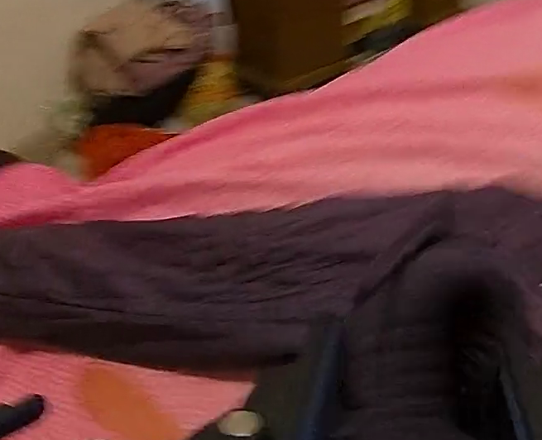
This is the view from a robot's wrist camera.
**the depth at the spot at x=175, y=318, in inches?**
Close to 14.3 in.

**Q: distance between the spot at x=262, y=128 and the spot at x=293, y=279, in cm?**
Somewhere around 25.9 cm.

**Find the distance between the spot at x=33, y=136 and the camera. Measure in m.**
It's roughly 1.741 m from the lens.

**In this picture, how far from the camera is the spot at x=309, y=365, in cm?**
The depth is 9.8 cm.

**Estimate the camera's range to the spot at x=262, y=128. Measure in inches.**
Its depth is about 22.8 in.

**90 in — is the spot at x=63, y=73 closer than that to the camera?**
Yes

